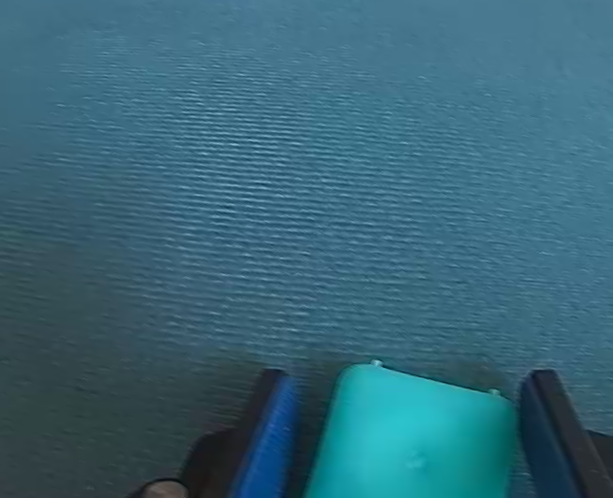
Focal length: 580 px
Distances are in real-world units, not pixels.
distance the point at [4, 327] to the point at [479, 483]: 4.9 inches
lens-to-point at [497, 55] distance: 8.4 inches
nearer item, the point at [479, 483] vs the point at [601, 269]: the point at [479, 483]
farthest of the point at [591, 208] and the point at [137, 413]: the point at [591, 208]
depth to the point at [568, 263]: 5.9 inches
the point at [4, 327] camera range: 5.5 inches
